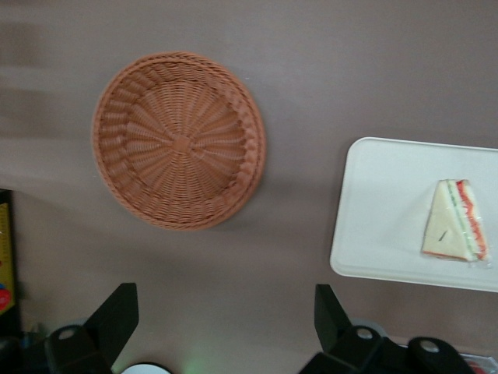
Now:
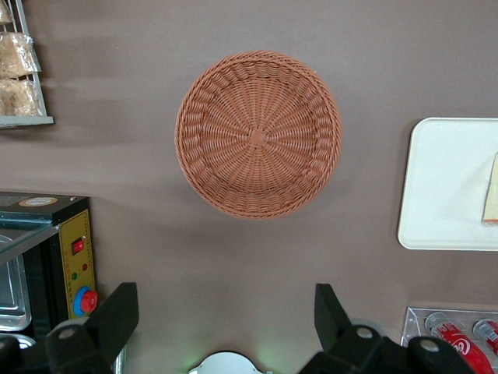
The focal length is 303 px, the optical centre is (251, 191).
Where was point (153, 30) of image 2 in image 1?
[80, 22]
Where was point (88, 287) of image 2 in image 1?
[2, 284]
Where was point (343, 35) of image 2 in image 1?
[278, 41]
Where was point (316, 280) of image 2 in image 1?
[243, 299]
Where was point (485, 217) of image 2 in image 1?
[424, 249]
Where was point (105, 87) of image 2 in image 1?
[29, 77]
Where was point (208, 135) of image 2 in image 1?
[133, 137]
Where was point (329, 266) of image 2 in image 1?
[258, 285]
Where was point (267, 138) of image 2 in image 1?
[192, 145]
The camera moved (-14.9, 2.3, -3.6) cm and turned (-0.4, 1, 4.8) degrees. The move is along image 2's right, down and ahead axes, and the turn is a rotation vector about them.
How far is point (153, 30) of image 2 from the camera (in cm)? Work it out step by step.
Match in image 1: (80, 22)
Lens distortion: small
Corrected for the turn = (80, 22) rotated by (0.4, -1, -4.8) degrees = (58, 33)
Parallax in x = 58 - 153 = -95 px
Pixels from centre = 58 - 251 = -193 px
Depth = (focal length * move right - pixels from centre * move ahead) / parallax = (303 * (-14.9) - (-193) * (-3.6)) / (-95) = (-4514.7 - 694.8) / (-95) = -5209.5 / (-95) = 54.8 cm
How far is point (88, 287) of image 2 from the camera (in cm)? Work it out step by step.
Match in image 1: (2, 284)
Lens distortion: small
Corrected for the turn = (2, 284) rotated by (0.4, -1, -4.8) degrees = (2, 304)
Parallax in x = 2 - 88 = -86 px
Pixels from centre = 2 - 251 = -249 px
Depth = (focal length * move right - pixels from centre * move ahead) / parallax = (303 * (-14.9) - (-249) * (-3.6)) / (-86) = (-4514.7 - 896.4) / (-86) = -5411.1 / (-86) = 62.9 cm
